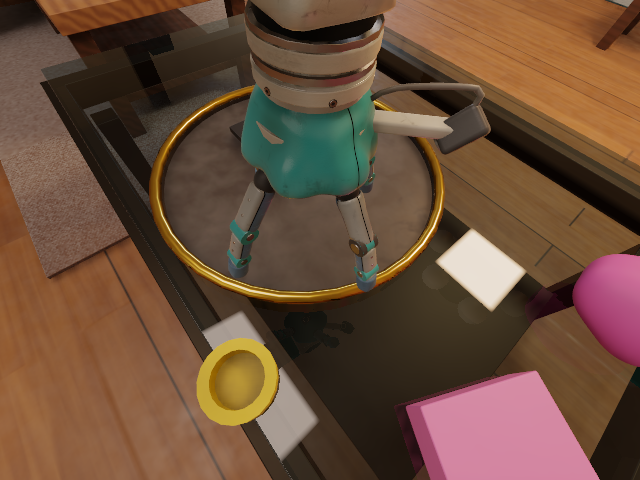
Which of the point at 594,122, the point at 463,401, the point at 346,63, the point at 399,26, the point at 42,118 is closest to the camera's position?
the point at 346,63

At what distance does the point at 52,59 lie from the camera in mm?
1332

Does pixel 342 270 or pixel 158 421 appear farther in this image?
pixel 158 421

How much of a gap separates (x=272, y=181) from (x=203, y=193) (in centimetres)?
30.2

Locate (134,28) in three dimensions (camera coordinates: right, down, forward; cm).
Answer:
(-84.4, -96.2, 126.1)

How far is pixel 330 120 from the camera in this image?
13.0 centimetres

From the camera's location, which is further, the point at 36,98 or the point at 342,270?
the point at 36,98

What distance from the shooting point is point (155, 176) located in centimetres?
40.6

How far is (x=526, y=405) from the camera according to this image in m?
0.263

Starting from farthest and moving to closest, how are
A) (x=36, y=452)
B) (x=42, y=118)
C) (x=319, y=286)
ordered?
(x=42, y=118), (x=36, y=452), (x=319, y=286)

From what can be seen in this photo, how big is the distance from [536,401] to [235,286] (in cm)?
32.8

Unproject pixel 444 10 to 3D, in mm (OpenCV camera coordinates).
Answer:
(852, -1571, 1898)

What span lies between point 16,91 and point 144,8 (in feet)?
2.838

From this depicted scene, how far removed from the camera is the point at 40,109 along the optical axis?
1.146m

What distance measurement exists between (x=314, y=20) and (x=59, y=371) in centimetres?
96.4

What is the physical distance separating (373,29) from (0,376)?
1063 mm

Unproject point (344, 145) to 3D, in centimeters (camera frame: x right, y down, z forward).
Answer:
(1.2, -4.7, 13.9)

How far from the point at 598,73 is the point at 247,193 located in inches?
91.74

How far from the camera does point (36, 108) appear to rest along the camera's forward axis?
1.148 meters

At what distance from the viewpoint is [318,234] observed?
39.0cm

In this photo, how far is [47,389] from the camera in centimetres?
66.7

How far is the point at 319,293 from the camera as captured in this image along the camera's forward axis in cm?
32.8

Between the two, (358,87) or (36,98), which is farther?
(36,98)
